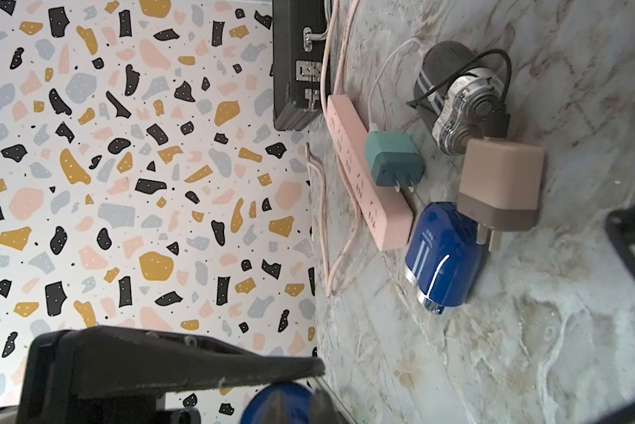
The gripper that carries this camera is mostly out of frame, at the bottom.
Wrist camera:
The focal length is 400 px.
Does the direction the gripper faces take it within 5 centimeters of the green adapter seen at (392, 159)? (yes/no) no
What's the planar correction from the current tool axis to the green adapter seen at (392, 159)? right 7.6 centimeters and down 4.3 centimeters
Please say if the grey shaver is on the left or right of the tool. right
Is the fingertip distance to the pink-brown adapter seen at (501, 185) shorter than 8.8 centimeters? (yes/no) no
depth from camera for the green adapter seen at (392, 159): ~33.5 centimeters
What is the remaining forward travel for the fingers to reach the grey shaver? ~17.7 centimeters
